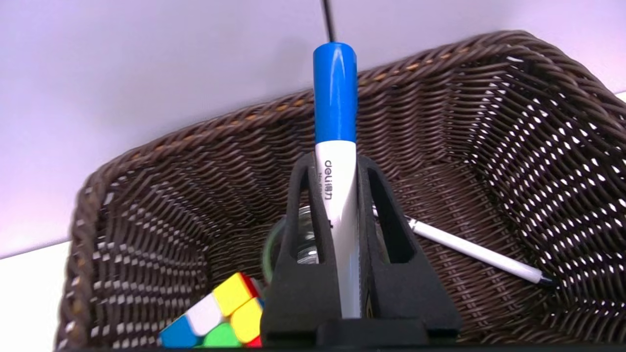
measured depth of pixel (135, 216):
20.8 cm
closer: pixel (124, 52) or pixel (66, 124):
Pixel (124, 52)
camera range to pixel (567, 176):
18.0 cm
pixel (153, 187) range from camera:
21.4 cm
dist pixel (487, 68) to pixel (135, 216):
24.5 cm
distance pixel (124, 52) to pixel (567, 176):
25.1 cm
pixel (298, 94) depth from viewpoint:
19.9 cm
pixel (487, 68) depth value:
19.5 cm
